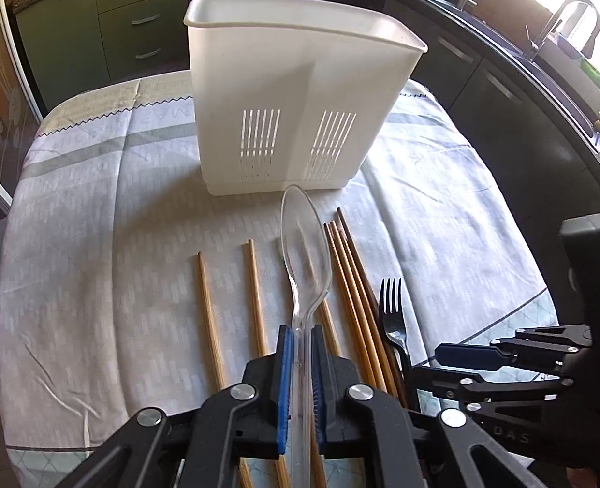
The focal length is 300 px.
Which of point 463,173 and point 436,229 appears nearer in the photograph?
point 436,229

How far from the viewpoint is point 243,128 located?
0.186m

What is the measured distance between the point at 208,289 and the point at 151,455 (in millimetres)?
169

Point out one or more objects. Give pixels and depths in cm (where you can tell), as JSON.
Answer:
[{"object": "white slotted utensil holder", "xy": [292, 91], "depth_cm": 16.4}, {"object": "clear plastic spoon", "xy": [304, 236]}, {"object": "sink tap", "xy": [597, 27]}]

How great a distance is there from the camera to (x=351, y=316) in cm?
22.1

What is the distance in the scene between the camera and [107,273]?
201mm

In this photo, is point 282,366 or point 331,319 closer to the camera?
point 282,366

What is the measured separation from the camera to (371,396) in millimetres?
74

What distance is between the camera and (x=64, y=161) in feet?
0.789

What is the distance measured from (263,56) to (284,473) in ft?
0.835

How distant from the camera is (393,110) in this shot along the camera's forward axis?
369mm

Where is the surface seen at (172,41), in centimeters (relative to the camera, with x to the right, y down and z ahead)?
(-68.8, -112.0, 124.5)

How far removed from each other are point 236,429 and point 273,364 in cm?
3.0

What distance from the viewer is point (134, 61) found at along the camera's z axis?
3.953 feet

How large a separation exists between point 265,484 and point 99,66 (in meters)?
1.771

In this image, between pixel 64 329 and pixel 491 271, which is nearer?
pixel 64 329

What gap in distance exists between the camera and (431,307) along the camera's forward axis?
0.239 metres

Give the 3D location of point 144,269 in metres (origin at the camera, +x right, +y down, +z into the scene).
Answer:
(-0.121, 0.019, 0.209)
